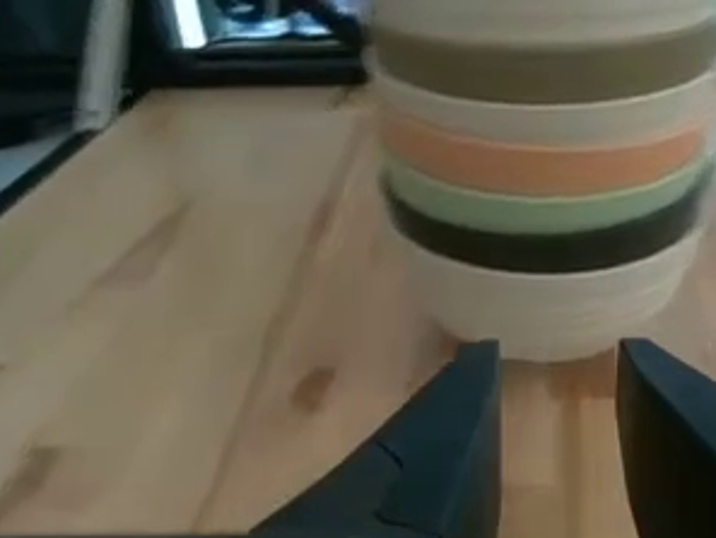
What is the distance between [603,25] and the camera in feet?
0.819

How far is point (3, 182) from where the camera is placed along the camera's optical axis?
625mm

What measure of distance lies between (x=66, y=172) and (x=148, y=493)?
1.209 feet

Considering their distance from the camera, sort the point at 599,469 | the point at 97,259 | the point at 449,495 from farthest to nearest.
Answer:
the point at 97,259
the point at 599,469
the point at 449,495

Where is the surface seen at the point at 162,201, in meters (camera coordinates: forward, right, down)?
(0.575, -0.132, -0.048)

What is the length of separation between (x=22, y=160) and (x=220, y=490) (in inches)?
16.73

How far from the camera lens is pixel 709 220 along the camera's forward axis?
0.472 m

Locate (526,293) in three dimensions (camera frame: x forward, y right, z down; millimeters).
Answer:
(315, 69, 10)

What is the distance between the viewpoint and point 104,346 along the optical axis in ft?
1.410

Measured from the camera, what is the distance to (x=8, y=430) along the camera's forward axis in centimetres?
38.3

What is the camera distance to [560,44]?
9.99 inches

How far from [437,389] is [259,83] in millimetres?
735

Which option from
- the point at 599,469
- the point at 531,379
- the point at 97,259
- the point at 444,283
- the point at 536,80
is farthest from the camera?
the point at 97,259

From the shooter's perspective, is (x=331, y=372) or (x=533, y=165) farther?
(x=331, y=372)

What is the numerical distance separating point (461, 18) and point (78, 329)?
0.283 metres

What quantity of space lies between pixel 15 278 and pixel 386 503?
483mm

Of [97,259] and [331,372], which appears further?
[97,259]

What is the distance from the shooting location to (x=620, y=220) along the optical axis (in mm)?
298

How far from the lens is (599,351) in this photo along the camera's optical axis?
0.341 m

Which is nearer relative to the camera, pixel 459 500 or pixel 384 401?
pixel 459 500

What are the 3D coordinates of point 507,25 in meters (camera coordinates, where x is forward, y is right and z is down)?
(0.255, 0.050, -0.081)

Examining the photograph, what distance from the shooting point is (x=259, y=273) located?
1.560ft

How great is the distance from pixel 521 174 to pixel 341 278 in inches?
7.66
